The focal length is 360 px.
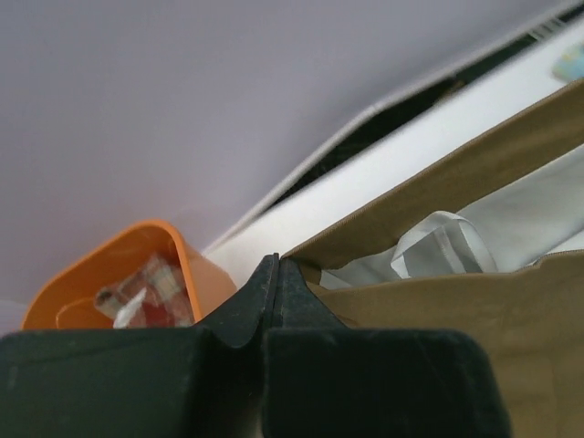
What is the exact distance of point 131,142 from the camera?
446mm

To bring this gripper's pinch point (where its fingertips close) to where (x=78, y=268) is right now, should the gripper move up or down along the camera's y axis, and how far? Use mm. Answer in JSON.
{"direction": "down", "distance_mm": 47}

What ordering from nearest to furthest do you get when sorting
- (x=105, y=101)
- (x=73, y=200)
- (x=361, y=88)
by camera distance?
(x=105, y=101) < (x=73, y=200) < (x=361, y=88)

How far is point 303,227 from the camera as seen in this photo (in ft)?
1.86

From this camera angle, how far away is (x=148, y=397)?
30mm

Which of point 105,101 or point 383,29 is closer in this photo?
point 105,101

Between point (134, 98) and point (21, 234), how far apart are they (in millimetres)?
248

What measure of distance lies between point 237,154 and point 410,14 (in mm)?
312

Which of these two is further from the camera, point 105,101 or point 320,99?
point 320,99

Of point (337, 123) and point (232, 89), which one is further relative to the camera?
point (337, 123)

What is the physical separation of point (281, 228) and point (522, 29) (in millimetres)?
508

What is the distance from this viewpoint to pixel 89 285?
526mm

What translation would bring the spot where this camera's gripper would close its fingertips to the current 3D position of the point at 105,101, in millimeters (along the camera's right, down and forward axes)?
(-204, -152, 243)

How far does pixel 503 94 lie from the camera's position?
0.52 m

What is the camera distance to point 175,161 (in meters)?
0.50

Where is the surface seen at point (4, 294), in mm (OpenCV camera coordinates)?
(-432, 104, 525)

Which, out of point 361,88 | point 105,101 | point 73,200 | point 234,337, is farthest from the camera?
point 361,88

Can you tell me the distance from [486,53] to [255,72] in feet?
1.32

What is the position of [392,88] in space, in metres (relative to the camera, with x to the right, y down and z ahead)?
(0.168, -0.233, 0.608)

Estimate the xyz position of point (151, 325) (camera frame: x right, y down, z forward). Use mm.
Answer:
(-204, 144, 507)

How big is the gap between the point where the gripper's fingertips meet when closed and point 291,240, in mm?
416

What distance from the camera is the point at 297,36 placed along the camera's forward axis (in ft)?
1.45

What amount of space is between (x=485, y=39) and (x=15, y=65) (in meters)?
0.65

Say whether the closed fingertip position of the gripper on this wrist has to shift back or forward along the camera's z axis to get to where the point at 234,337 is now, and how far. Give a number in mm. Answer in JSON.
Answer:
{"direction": "back", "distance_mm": 81}

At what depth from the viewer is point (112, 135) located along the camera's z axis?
0.43 metres

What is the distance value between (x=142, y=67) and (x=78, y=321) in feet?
1.27

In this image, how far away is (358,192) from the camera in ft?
1.81
